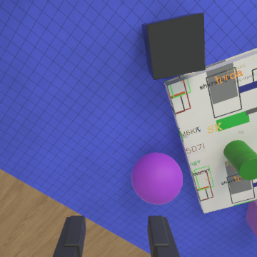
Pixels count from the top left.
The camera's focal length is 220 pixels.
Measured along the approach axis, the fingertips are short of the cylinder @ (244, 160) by 11.1 centimeters.
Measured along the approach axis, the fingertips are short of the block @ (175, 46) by 12.0 centimeters.
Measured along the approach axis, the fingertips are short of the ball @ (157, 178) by 11.2 centimeters.
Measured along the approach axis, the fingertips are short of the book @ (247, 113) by 14.9 centimeters.
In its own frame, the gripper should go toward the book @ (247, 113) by 15.6 centimeters right and 1.2 centimeters up.
